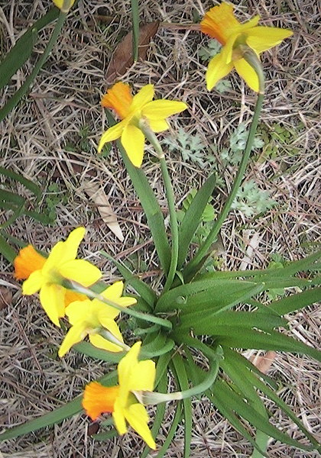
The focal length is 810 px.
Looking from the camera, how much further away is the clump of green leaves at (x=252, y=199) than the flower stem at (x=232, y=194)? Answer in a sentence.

The gap is 142 mm.

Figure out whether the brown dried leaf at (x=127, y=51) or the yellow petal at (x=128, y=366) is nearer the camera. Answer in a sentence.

The yellow petal is nearer.

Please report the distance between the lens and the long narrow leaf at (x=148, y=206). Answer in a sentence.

It's about 666 mm away.

